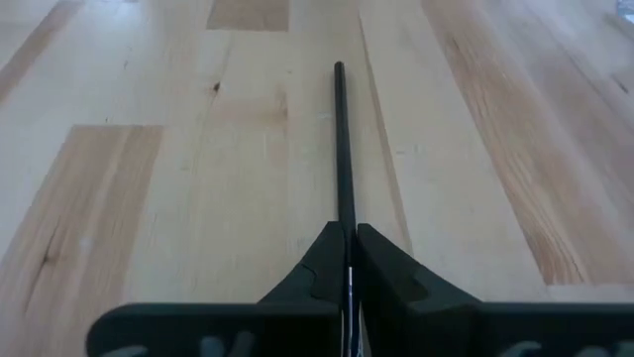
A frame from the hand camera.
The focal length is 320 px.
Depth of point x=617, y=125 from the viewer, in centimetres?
That's 12.7cm.

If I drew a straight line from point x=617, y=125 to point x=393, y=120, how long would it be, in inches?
Roughly 3.7in in a straight line.

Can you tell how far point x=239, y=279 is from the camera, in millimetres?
It's roughly 81mm from the lens.

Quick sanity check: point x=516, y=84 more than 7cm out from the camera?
yep

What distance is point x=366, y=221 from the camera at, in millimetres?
It's about 95mm away.

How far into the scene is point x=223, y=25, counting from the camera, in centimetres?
I'd say 13.4cm.

